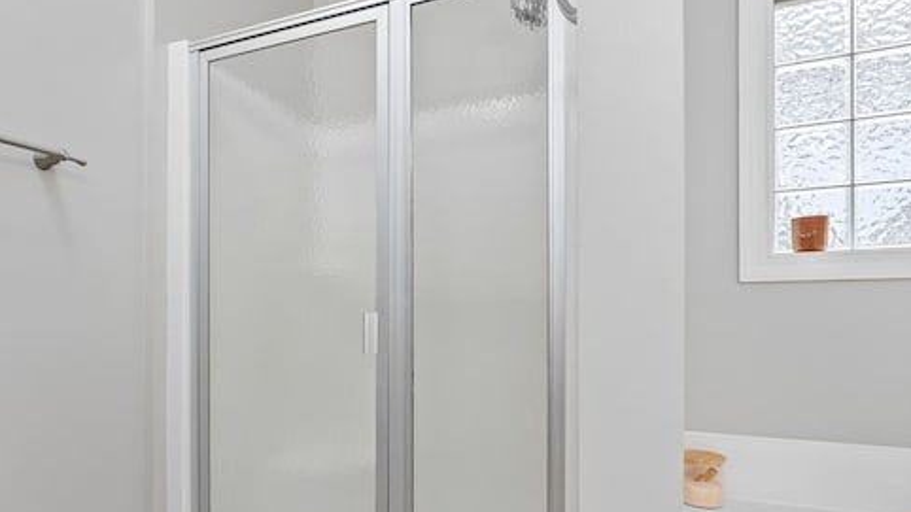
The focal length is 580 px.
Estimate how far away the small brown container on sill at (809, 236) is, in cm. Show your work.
Endpoints: (791, 233), (828, 233)
Physical size ≈ 11.7 cm
Size in the image = 828 - 791 = 37 px
Depth = focal length × physical size / size in the image = 580 × 11.7 / 37 = 183.4 cm
